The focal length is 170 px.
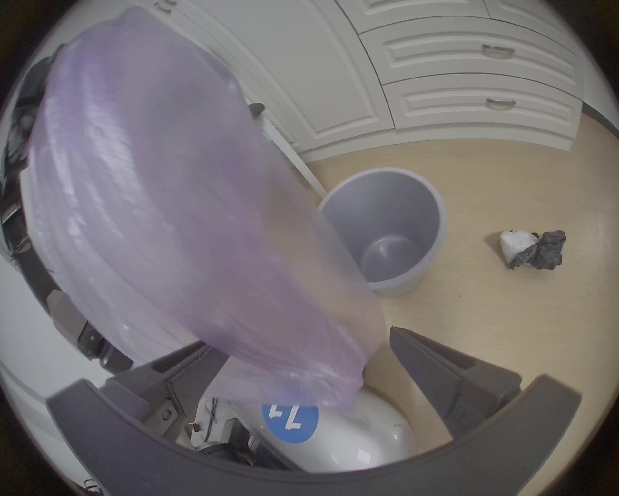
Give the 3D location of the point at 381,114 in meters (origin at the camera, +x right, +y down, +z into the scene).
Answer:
(0.265, -0.490, 0.483)

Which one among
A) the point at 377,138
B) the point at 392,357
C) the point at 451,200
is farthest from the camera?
the point at 377,138

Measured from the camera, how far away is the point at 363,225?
413mm

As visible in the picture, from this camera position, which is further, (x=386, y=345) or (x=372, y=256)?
(x=372, y=256)

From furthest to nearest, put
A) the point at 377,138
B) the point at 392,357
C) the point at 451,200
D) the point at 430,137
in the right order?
the point at 377,138
the point at 430,137
the point at 451,200
the point at 392,357

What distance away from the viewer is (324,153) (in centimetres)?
78.4

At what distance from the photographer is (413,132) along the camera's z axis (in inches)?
19.82

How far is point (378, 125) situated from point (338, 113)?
158mm

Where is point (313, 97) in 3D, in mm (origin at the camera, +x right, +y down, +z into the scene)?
(18, -568, 497)

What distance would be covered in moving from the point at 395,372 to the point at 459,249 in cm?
34.8

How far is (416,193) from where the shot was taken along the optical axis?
0.837 feet

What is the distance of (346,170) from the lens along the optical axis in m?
0.69

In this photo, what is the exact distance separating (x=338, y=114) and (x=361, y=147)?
7.44 inches

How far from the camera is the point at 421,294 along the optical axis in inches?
14.30

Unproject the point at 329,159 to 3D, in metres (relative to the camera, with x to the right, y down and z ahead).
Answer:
(0.102, -0.454, 0.795)

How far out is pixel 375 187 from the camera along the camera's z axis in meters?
0.32

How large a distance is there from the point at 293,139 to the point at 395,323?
2.817 feet

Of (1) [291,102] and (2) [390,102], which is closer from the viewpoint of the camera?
(2) [390,102]

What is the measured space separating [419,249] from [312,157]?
2.374 feet

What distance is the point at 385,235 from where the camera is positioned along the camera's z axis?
449 millimetres

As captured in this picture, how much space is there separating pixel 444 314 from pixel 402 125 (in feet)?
2.10

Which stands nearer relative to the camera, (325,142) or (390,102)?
(390,102)

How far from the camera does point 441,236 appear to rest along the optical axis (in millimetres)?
184
